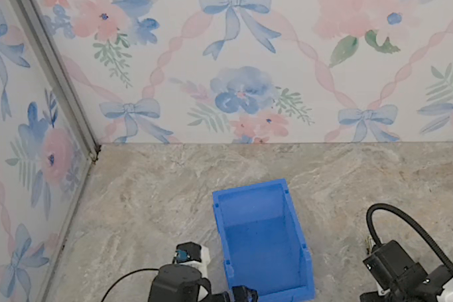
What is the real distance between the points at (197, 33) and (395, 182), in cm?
54.8
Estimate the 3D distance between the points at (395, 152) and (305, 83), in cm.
28.5
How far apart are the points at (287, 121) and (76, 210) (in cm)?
54.0
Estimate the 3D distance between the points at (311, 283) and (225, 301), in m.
0.227
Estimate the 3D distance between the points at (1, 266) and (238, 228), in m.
0.446
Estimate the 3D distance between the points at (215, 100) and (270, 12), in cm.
26.3
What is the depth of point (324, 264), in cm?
102.0
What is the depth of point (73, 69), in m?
1.087
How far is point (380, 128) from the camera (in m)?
1.224
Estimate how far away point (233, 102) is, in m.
1.160
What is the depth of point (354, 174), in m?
1.176
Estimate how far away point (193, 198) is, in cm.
112.6
